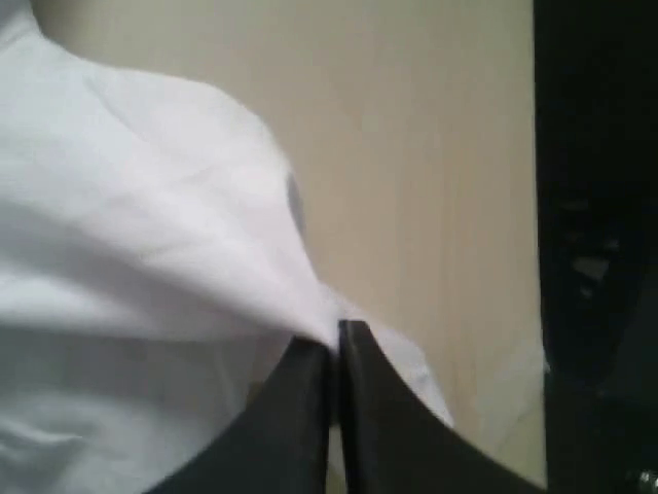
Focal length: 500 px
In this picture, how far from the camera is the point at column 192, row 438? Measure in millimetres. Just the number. 151
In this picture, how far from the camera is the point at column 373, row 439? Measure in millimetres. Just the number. 70
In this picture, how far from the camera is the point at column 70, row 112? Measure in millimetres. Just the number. 147
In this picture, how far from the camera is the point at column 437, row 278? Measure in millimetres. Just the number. 191
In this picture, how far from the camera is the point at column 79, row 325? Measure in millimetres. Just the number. 139
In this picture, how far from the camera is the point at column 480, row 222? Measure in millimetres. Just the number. 197
